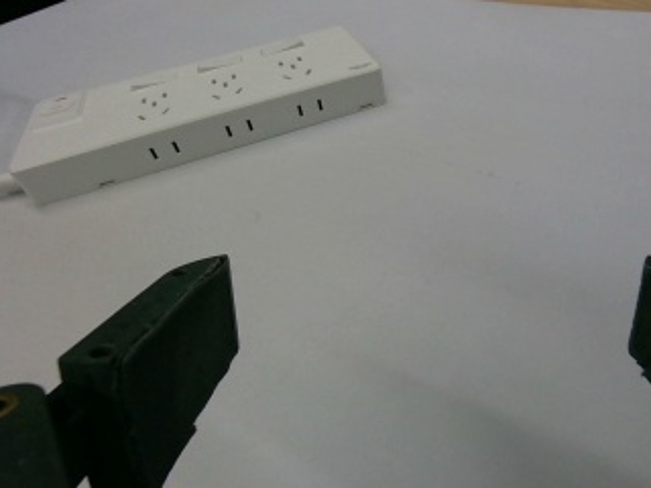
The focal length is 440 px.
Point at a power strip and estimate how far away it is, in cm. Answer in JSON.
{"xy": [125, 129], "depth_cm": 24.9}
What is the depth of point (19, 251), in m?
0.22
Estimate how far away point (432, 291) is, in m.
0.17
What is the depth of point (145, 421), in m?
0.06
